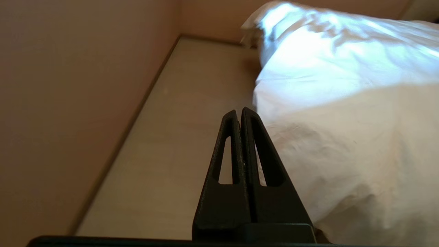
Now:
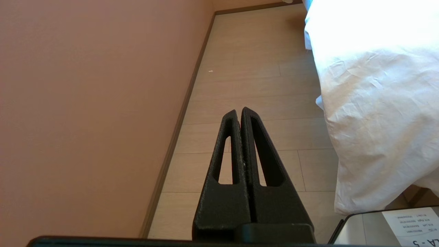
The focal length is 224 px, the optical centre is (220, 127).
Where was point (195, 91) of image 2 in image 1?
[146, 107]
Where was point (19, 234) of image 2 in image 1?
out of view
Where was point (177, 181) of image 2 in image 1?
[110, 198]
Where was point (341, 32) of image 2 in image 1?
[279, 101]
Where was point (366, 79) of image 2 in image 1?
[291, 142]
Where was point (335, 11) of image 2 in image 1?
[278, 82]
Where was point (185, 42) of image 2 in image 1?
[146, 59]
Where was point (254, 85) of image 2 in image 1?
[204, 115]
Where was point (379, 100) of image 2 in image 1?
[297, 159]
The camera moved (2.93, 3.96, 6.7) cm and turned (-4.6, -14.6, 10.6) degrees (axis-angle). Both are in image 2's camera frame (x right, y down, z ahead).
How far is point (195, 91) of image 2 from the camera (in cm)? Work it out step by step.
Same point in image 1: (146, 107)
Lens distortion: small
Corrected for the turn = (146, 107) rotated by (4.6, 14.6, -10.6) degrees = (201, 98)
Disparity in y = 98 − 91 = 7 px, too small to triangulate
Depth by eye ≈ 132.5 cm
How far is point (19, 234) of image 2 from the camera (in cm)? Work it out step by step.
Same point in image 1: out of view, so can't triangulate
Depth by eye ≈ 36.0 cm
